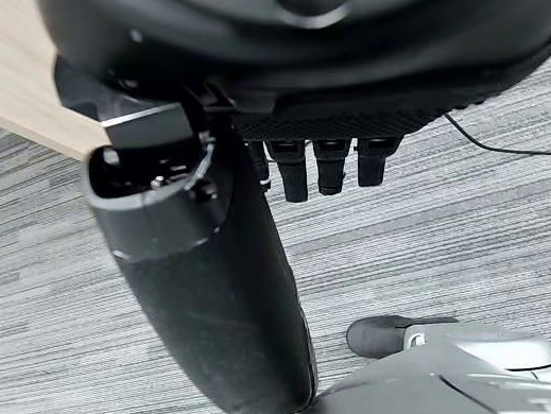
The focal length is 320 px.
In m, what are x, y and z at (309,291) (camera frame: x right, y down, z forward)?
(0.068, 0.168, 0.626)

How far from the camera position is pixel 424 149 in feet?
2.004

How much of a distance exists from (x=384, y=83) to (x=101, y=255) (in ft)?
2.959

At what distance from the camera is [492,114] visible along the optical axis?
596 millimetres

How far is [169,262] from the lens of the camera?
2.75 inches

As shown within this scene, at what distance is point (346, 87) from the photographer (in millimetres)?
62

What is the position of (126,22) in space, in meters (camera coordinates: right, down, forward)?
(-0.024, -0.030, 0.055)

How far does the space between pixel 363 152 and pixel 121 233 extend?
3.86 inches

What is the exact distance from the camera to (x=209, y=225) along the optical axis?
0.221 feet

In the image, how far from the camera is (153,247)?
0.068 meters

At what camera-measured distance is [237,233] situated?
7.1 cm

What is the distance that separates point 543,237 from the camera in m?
0.520

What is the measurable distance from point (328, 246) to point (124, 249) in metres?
0.583

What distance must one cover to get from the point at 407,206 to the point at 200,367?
22.83 inches

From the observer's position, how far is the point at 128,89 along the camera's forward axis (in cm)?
6.4

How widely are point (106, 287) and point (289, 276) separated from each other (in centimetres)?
84.0

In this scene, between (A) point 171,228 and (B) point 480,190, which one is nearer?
(A) point 171,228

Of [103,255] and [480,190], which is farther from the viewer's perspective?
[103,255]

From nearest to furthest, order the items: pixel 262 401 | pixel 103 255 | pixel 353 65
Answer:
1. pixel 353 65
2. pixel 262 401
3. pixel 103 255

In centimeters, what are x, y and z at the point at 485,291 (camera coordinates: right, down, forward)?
(36.1, 14.5, 52.9)

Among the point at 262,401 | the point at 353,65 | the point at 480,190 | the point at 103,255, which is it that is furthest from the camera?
the point at 103,255

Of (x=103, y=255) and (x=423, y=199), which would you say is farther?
(x=103, y=255)

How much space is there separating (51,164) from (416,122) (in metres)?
1.151
